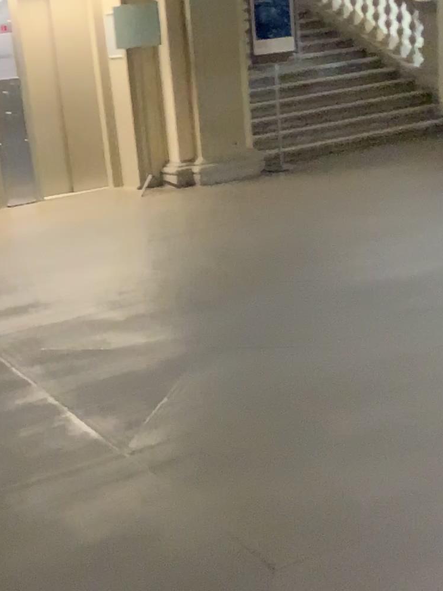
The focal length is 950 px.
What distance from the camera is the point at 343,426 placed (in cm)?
359

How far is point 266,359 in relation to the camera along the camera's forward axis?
171 inches

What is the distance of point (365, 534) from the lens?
9.31 ft

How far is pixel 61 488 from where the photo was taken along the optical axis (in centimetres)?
327

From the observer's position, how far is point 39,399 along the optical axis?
13.5 ft

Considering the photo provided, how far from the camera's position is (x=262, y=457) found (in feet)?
11.1

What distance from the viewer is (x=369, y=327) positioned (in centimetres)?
463
